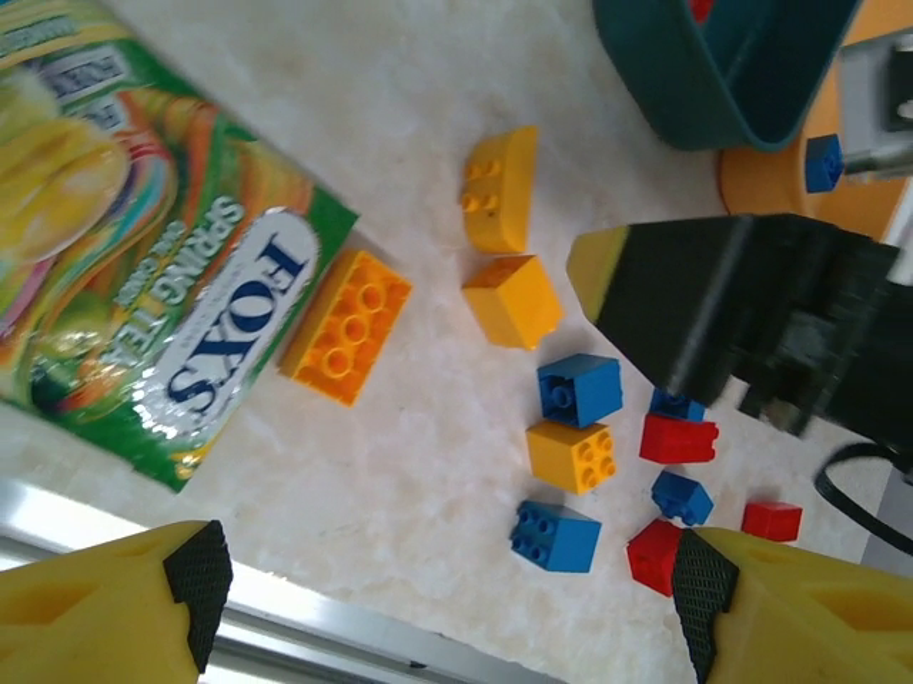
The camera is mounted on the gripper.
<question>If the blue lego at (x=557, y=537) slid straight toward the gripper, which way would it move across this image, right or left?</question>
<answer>left</answer>
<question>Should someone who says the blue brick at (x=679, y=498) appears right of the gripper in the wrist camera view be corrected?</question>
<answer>no</answer>
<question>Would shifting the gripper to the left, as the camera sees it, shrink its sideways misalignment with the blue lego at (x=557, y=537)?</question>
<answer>no</answer>
